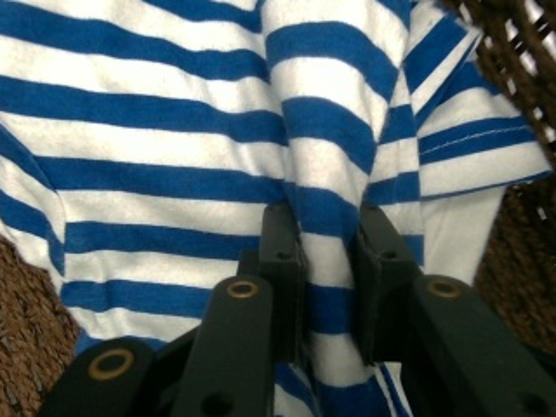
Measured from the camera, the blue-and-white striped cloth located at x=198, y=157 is 11 cm away.
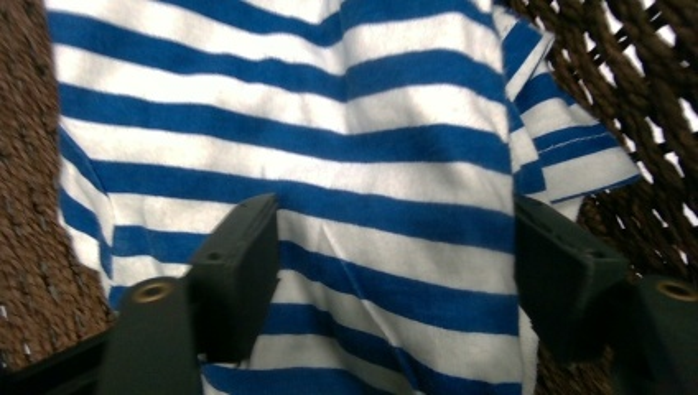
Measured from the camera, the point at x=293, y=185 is 9 cm away.
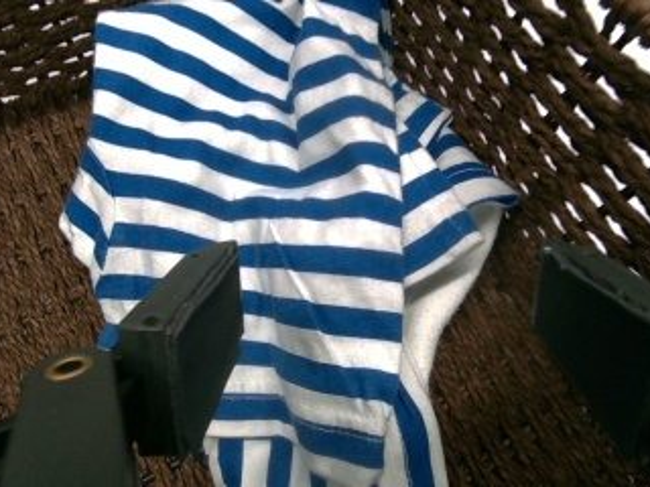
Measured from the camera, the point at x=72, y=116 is 22 cm away.
